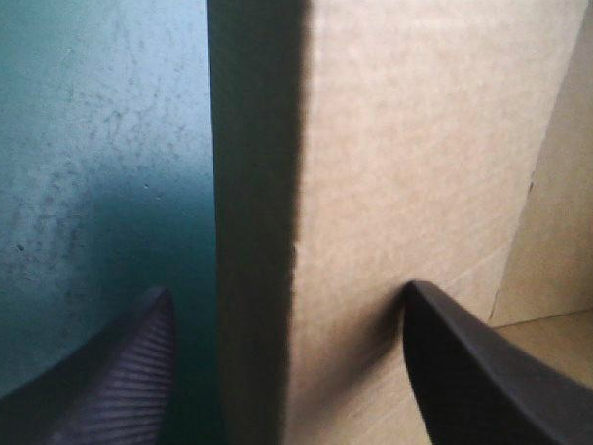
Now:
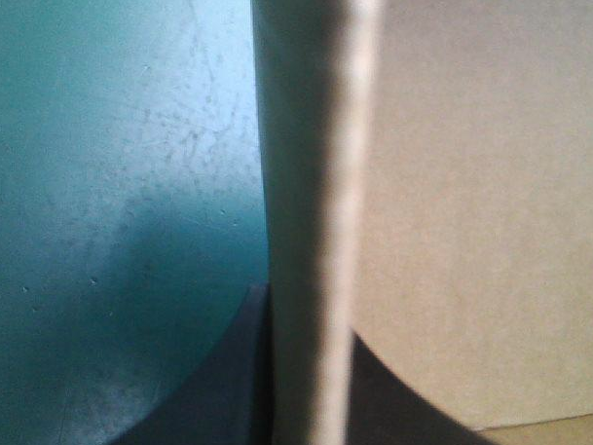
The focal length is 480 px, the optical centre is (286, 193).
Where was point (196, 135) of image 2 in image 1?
[119, 115]
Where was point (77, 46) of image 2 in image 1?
[0, 28]
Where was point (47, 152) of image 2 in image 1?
out of view
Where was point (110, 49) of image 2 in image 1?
[33, 31]
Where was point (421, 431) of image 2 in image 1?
on the gripper
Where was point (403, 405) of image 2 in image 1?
on the gripper
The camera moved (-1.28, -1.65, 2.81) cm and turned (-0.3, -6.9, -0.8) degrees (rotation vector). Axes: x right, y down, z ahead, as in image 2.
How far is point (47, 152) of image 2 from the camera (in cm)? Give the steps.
In image 1: out of view, so can't triangulate
Depth: about 24.6 cm
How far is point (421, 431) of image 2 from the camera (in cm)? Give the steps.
In image 1: it moves with the camera, so can't triangulate
Depth: about 6.1 cm
